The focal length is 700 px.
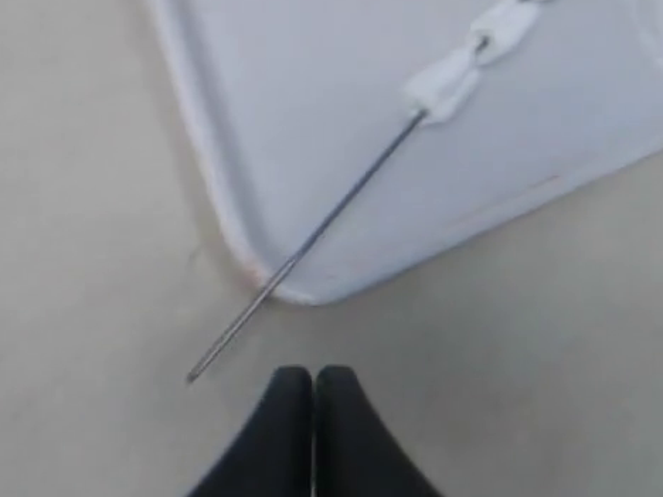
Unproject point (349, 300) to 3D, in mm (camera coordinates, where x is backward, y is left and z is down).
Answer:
(-243, -6, 18)

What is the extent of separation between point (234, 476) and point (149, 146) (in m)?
0.15

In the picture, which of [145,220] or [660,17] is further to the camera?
[660,17]

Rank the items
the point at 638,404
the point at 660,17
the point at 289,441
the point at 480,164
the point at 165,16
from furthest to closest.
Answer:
1. the point at 660,17
2. the point at 638,404
3. the point at 480,164
4. the point at 165,16
5. the point at 289,441

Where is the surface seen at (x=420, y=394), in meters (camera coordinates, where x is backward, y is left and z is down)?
(-0.253, -0.032, 0.052)

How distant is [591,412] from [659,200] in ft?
0.35

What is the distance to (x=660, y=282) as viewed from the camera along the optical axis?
0.33 m

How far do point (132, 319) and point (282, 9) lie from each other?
0.383ft

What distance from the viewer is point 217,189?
22.2cm

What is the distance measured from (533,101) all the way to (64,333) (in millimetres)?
208

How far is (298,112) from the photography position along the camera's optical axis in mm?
238

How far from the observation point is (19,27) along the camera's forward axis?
0.651ft

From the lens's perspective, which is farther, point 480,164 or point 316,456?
point 480,164

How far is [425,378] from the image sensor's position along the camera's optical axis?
256 millimetres

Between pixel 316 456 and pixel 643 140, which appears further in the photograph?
pixel 643 140

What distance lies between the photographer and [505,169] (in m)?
0.28

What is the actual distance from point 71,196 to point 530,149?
0.605ft

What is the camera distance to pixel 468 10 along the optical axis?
283 millimetres

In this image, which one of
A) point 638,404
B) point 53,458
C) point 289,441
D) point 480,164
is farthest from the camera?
point 638,404

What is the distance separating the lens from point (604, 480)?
29.3cm

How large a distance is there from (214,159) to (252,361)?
0.07m

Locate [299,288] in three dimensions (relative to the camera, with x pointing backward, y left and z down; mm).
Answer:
(-231, 11, 13)

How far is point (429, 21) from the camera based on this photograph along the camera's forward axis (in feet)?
0.89
